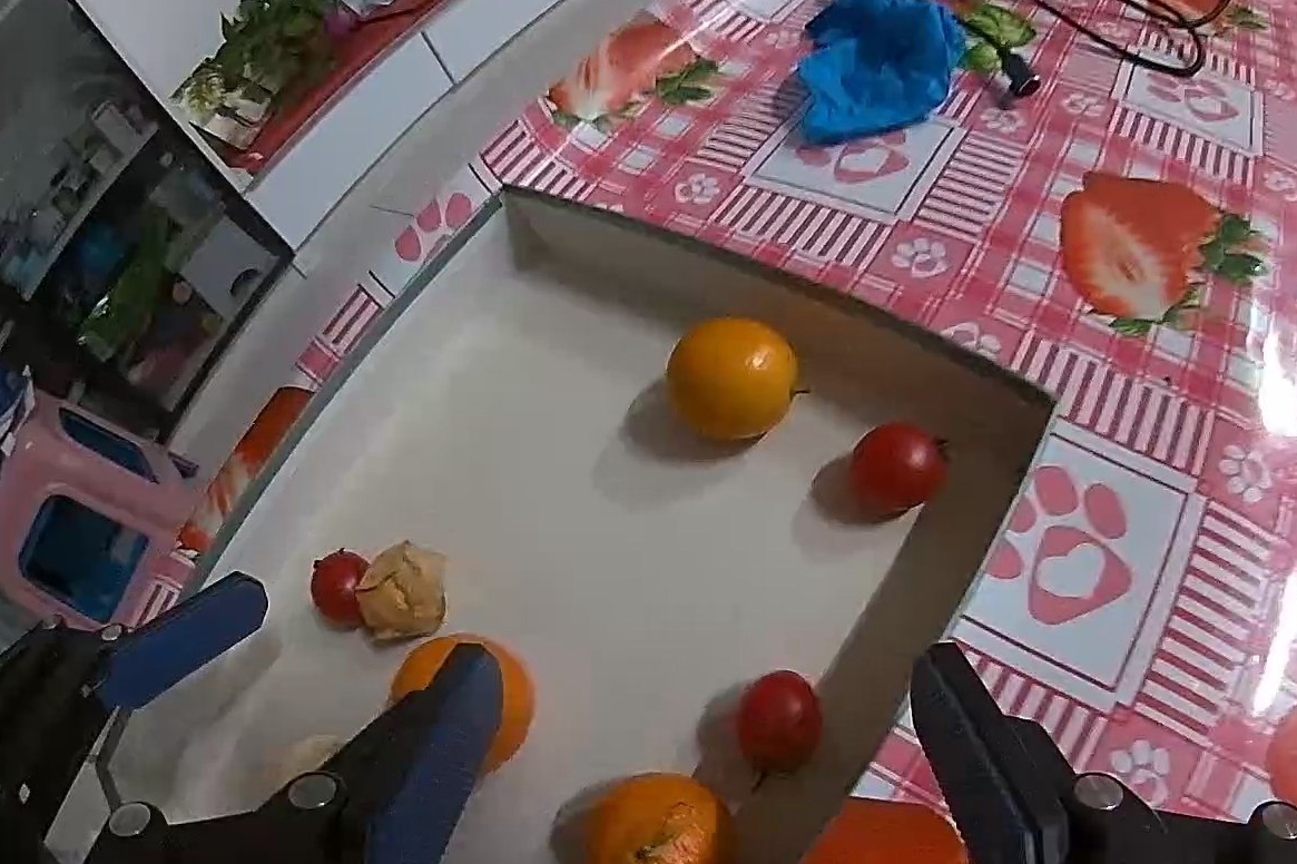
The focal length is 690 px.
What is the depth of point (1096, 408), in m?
0.181
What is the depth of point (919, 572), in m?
0.171
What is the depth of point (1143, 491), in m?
0.165
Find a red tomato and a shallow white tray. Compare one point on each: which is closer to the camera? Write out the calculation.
Red tomato: at (782, 713), depth ≈ 15.0 cm
Shallow white tray: at (651, 567), depth ≈ 19.1 cm
Comparison: 15.0 < 19.1
Closer: red tomato
